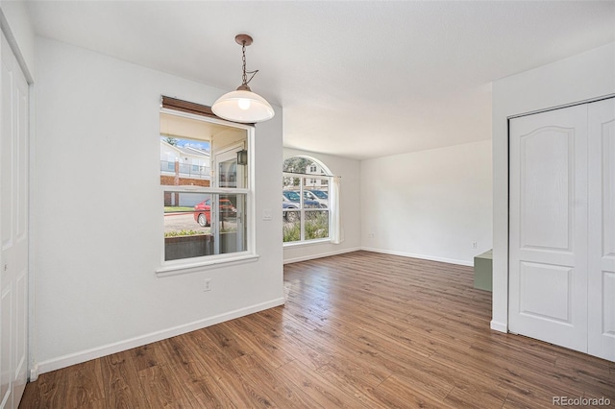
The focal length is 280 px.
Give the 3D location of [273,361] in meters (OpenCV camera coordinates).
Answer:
(-0.28, 1.29, 2.30)

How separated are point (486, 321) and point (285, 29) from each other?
3.47 metres

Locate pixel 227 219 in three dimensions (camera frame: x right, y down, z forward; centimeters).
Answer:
(-94, 17, 327)

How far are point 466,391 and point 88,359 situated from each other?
291 centimetres

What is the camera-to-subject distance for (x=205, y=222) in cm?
311

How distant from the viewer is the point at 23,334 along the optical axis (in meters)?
1.93

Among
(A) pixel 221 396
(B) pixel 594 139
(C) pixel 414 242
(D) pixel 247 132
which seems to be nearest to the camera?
(A) pixel 221 396

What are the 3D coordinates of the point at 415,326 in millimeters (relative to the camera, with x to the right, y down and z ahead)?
(1140, 1292, 2955)

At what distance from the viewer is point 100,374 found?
213 cm

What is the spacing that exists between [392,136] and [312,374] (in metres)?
4.26

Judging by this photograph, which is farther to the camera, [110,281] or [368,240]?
[368,240]

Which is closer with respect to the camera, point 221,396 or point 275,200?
point 221,396

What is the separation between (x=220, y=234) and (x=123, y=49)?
1937 mm

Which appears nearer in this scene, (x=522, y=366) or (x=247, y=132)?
(x=522, y=366)

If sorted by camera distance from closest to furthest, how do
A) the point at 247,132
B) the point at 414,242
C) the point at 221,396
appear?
the point at 221,396
the point at 247,132
the point at 414,242

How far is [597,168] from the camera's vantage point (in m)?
2.32

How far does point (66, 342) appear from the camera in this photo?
224cm

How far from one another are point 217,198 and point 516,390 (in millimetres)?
3076

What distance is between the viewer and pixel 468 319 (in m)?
3.14

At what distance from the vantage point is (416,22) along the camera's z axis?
1.96 m

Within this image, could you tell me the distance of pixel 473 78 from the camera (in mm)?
2822

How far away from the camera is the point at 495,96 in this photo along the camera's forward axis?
288 cm

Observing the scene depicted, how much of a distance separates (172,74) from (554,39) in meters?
3.30
